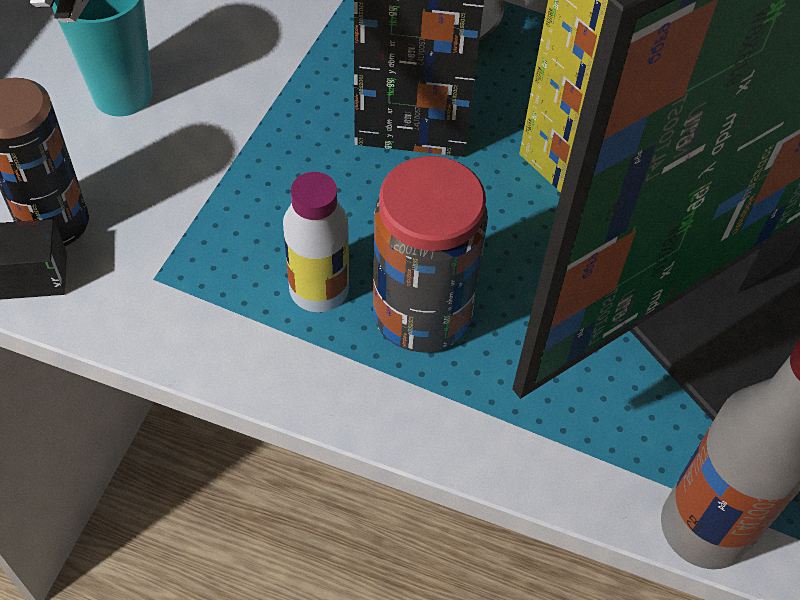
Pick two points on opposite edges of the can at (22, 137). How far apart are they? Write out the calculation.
True size ≈ 10.4 cm
Endpoints: (3, 79), (50, 218)
Size in the image = √((50 − 3)² + (218 − 79)²) = 147 px
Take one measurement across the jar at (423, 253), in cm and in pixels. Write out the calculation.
True size ≈ 6.9 cm
Endpoints: (374, 252), (481, 255)
Size in the image = √((481 − 374)² + (255 − 252)²) = 107 px
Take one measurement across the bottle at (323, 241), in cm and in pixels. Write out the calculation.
True size ≈ 4.2 cm
Endpoints: (285, 243), (348, 240)
Size in the image = √((348 − 285)² + (243 − 240)²) = 63 px
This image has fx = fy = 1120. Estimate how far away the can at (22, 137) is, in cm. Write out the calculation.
Distance from the camera = focal length × true size ÷ size in the image = 1120 × 10.4 ÷ 147 = 79.2 cm
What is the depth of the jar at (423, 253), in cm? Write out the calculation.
Distance from the camera = focal length × true size ÷ size in the image = 1120 × 6.9 ÷ 107 = 72.2 cm
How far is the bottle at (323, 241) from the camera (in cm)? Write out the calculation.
Distance from the camera = focal length × true size ÷ size in the image = 1120 × 4.2 ÷ 63 = 74.7 cm
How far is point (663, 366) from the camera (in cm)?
79.3
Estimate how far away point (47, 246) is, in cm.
78.2
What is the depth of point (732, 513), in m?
0.64
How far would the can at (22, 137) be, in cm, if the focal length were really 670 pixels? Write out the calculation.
Distance from the camera = focal length × true size ÷ size in the image = 670 × 10.4 ÷ 147 = 47.4 cm
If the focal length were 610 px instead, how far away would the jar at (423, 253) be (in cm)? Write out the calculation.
Distance from the camera = focal length × true size ÷ size in the image = 610 × 6.9 ÷ 107 = 39.3 cm
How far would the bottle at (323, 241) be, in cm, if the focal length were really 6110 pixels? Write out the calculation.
Distance from the camera = focal length × true size ÷ size in the image = 6110 × 4.2 ÷ 63 = 407.3 cm
